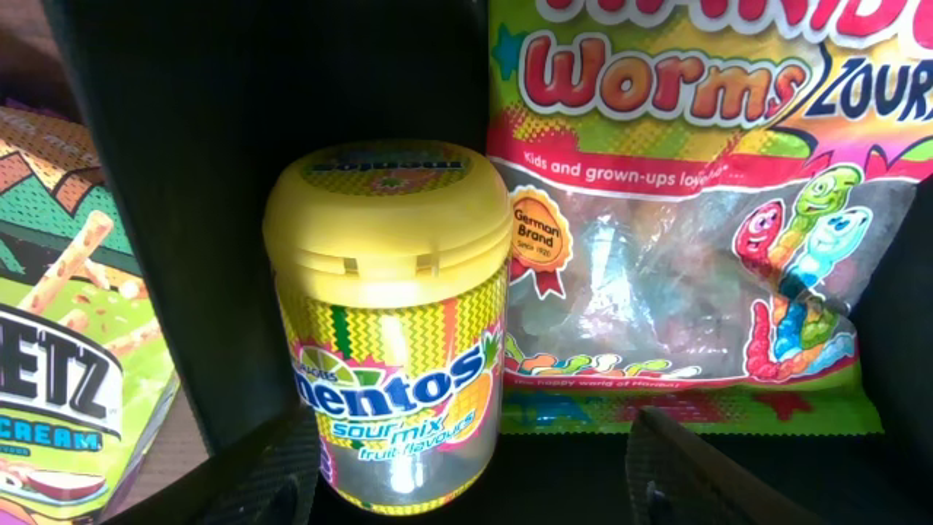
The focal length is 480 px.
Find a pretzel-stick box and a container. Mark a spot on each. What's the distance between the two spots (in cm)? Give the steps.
Pretzel-stick box: pixel (89, 384), depth ≈ 13.3 cm
Container: pixel (387, 226), depth ≈ 8.8 cm
Offset across the image ≈ 10.1 cm
Depth offset = 13.3 - 8.8 = 4.5 cm
Distance = √(offset across the image² + depth offset²) = √(10.1² + 4.5²) = 11.1 cm
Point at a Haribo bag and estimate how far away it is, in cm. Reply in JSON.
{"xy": [710, 153], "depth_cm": 11.0}
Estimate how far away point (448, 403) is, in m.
0.109
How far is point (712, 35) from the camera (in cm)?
10.0
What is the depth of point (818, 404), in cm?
15.7
